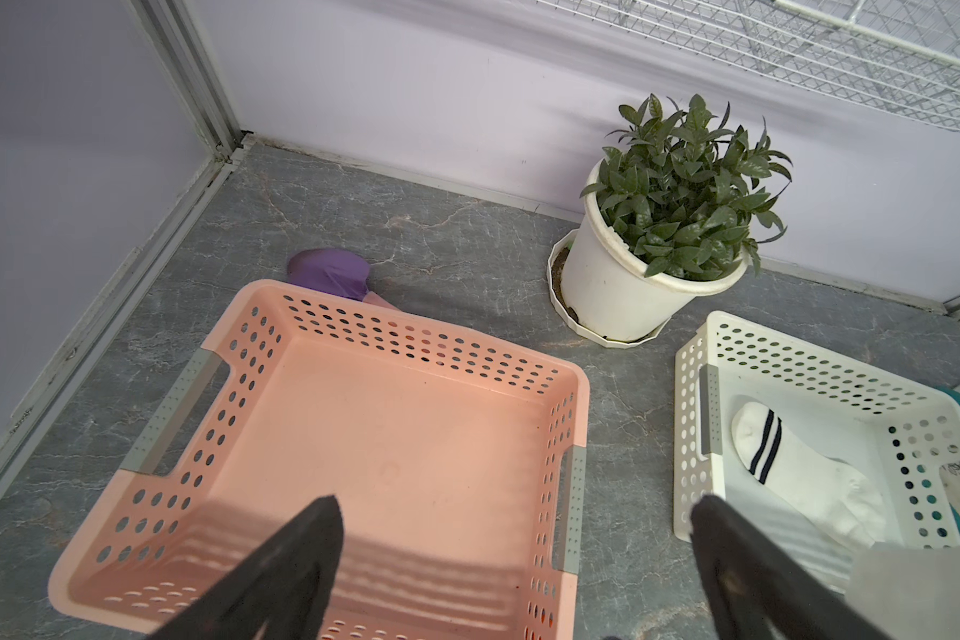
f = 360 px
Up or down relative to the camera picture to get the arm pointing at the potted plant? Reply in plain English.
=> For the fingers to point right at the potted plant, the wrist-cam view says move up.
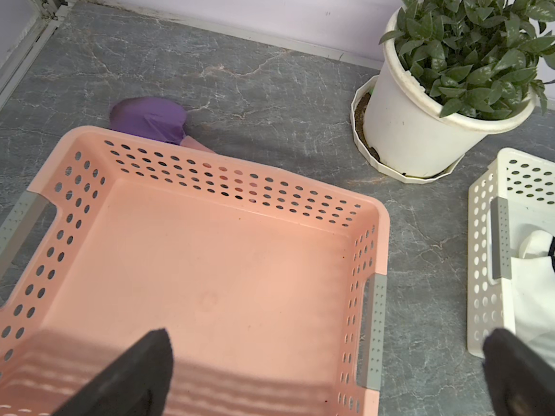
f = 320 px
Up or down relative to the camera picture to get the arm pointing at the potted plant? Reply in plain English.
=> For the fingers to point right at the potted plant, the wrist-cam view says move up.
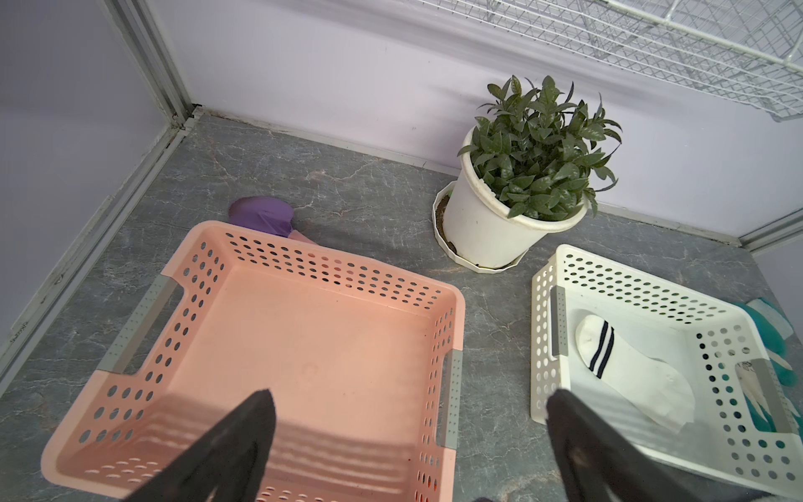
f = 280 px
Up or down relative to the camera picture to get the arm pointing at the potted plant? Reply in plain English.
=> For the fingers to point right at the potted plant, the wrist-cam view says move up.
